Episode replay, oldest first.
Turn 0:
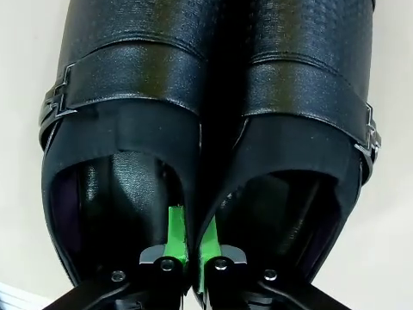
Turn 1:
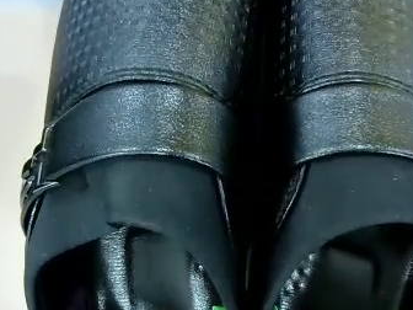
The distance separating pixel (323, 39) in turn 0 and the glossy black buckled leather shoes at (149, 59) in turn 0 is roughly 6.8 centimetres.
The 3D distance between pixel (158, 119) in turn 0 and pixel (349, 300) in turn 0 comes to 28.6 centimetres.
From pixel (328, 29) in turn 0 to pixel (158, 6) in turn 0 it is 6.8 centimetres.
